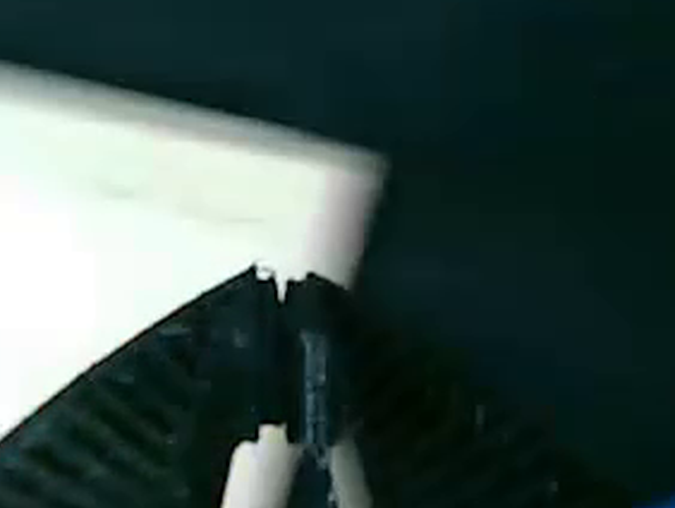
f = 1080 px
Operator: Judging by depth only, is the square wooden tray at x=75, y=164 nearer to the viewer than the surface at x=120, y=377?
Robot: Nope.
